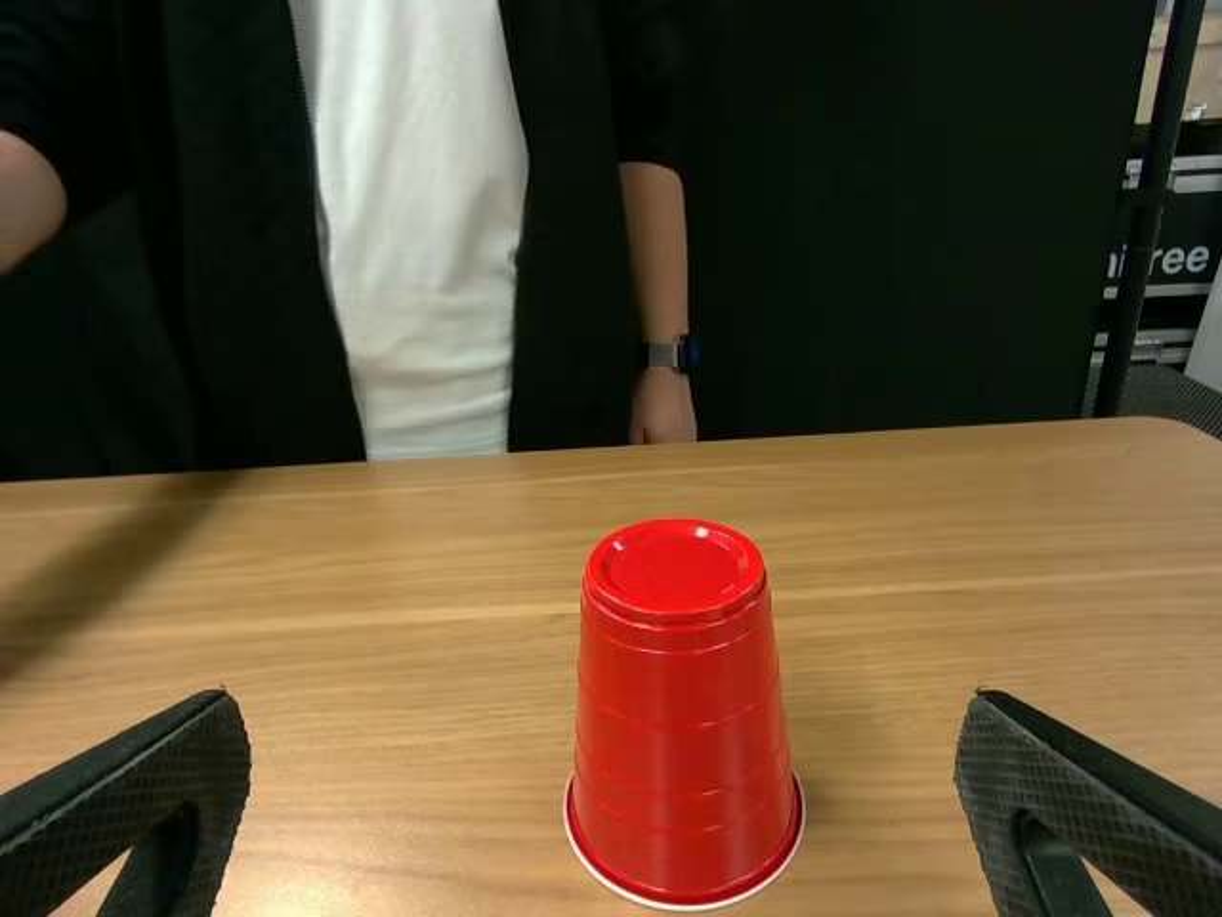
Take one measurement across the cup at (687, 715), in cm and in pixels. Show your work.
True size ≈ 7.1 cm
Opposite edges: (577, 715), (783, 715)
Size in pixels = 783 - 577 = 206 px
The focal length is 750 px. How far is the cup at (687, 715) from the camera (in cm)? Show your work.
Depth = focal length · true size / size in pixels = 750 · 7.1 / 206 = 25.8 cm
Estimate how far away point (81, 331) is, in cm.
74.5
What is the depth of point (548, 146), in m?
0.599
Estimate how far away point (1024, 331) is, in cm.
86.3
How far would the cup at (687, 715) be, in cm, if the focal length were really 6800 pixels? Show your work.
Depth = focal length · true size / size in pixels = 6800 · 7.1 / 206 = 234.4 cm
